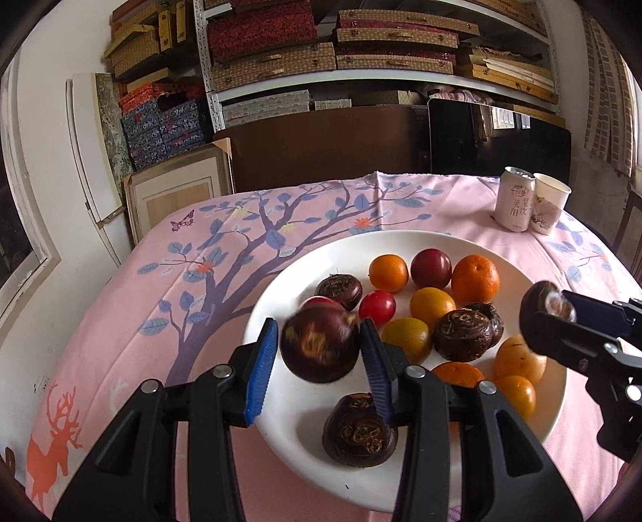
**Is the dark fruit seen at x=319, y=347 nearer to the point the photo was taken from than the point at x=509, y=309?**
Yes

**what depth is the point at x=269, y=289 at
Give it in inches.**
8.0 in

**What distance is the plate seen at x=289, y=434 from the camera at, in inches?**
4.5 in

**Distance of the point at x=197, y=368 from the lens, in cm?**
18.2 cm

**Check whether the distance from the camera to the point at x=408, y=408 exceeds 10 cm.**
No

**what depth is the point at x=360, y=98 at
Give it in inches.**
37.7 in

